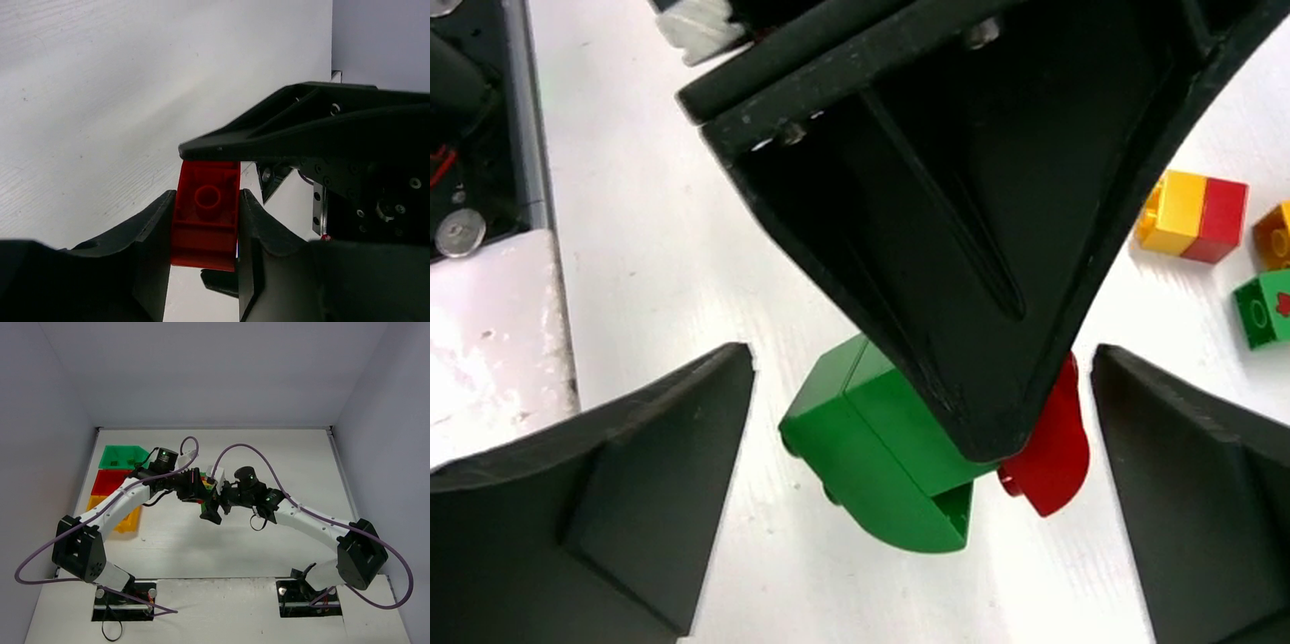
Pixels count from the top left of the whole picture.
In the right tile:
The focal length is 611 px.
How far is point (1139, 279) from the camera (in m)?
0.306
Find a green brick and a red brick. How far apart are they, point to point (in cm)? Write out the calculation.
Green brick: pixel (878, 451), depth ~ 13.2 cm
Red brick: pixel (1051, 451), depth ~ 12.8 cm
Gap in the image plane ~ 3.7 cm
Depth gap = 13.2 - 12.8 = 0.4 cm
Straight-line distance = sqrt(gap in the image plane**2 + depth gap**2) = sqrt(3.7**2 + 0.4**2) = 3.7 cm
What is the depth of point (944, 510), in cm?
13.6
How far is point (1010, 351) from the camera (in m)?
0.108
